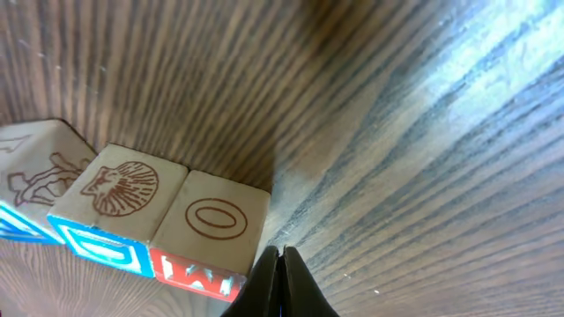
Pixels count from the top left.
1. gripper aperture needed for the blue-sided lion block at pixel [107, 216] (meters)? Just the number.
0.029
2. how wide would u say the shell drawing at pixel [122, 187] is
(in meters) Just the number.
0.020
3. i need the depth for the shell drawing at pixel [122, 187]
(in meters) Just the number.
0.088
